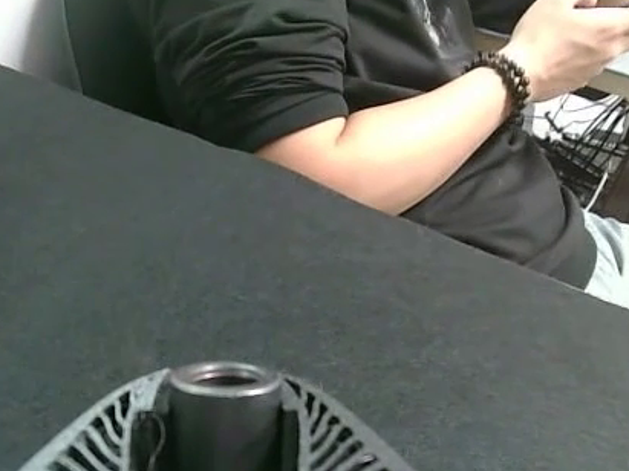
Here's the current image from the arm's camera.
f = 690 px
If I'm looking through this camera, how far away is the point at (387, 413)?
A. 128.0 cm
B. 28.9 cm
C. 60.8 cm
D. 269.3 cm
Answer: B
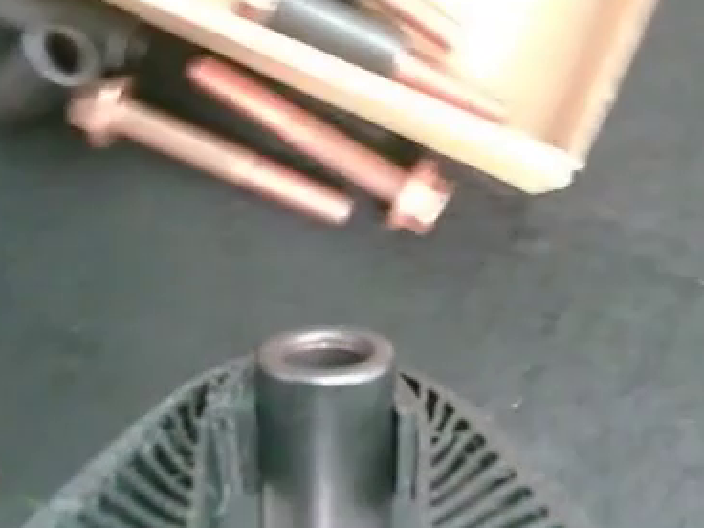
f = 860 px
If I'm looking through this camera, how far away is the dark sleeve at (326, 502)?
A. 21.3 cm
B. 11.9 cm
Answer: B
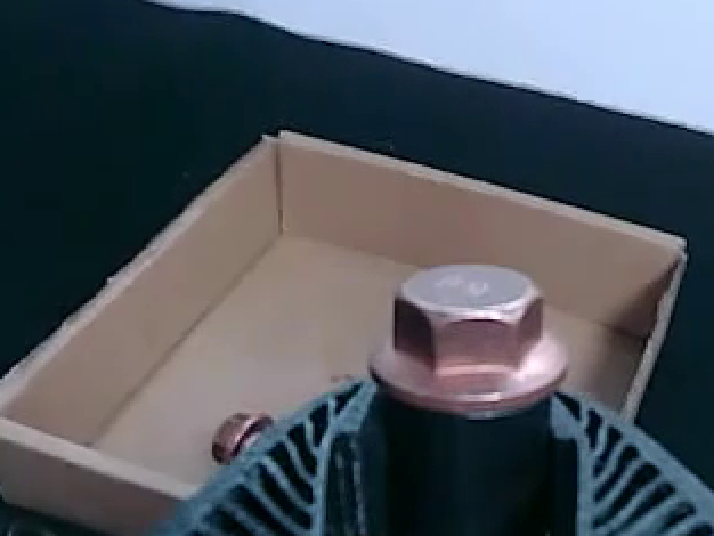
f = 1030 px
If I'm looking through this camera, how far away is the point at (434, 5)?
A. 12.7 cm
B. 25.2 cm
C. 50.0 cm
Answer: C
